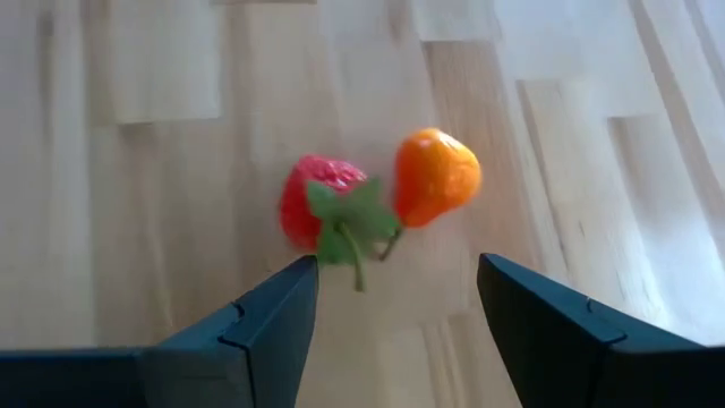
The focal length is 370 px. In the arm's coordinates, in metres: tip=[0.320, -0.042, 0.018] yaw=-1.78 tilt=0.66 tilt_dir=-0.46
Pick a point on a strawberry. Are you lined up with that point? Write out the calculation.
Strawberry: pixel (335, 220)
Where the gripper would land if it went straight down: (382, 274)
Error right in the image: about -0.021 m
Error up in the image: about 0.013 m
Image right, in the arm's axes = (cos(yaw), sin(yaw)) = (cos(-1.78), sin(-1.78)) = (-0.208, -0.978)
Image up, in the arm's axes = (-sin(yaw), cos(yaw)) = (0.978, -0.208)
Move = error right * image right + error up * image up = -0.021 * (-0.208, -0.978) + 0.013 * (0.978, -0.208) = (0.017, 0.018) m
Goal = tip + move = (0.320, -0.042) + (0.017, 0.018) = (0.337, -0.024) m
Distance to move = sqrt(0.017^2 + 0.018^2) = 0.025 m
Lined up (within 0.02 m)? 0.025 >= 0.02, so no
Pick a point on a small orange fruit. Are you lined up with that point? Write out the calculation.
Small orange fruit: pixel (438, 176)
Where the gripper would land if it went straight down: (382, 274)
Error right in the image: about 0.014 m
Error up in the image: about 0.031 m
Image right, in the arm's axes = (cos(yaw), sin(yaw)) = (cos(-1.78), sin(-1.78)) = (-0.208, -0.978)
Image up, in the arm's axes = (-sin(yaw), cos(yaw)) = (0.978, -0.208)
Move = error right * image right + error up * image up = 0.014 * (-0.208, -0.978) + 0.031 * (0.978, -0.208) = (0.027, -0.020) m
Goal = tip + move = (0.320, -0.042) + (0.027, -0.020) = (0.347, -0.062) m
Distance to move = sqrt(0.027^2 + (-0.020)^2) = 0.034 m
Lined up (within 0.02 m)? 0.034 >= 0.02, so no
